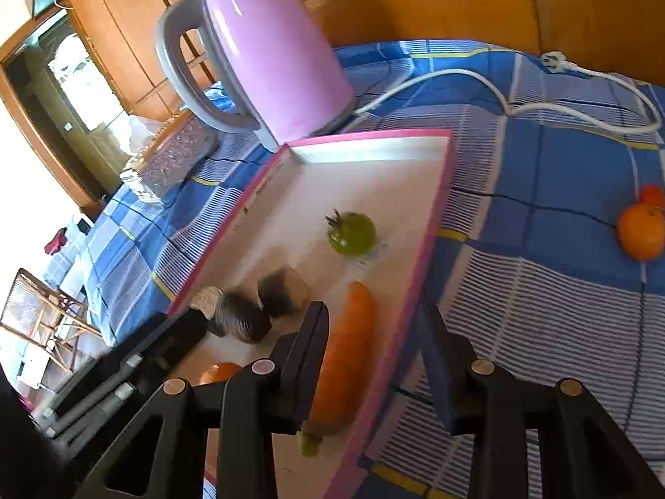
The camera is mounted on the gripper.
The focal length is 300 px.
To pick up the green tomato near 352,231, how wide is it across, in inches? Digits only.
1.3
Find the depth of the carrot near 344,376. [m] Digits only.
0.140
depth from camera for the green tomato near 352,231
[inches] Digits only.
8.0
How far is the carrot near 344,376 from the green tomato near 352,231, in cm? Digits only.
9.6
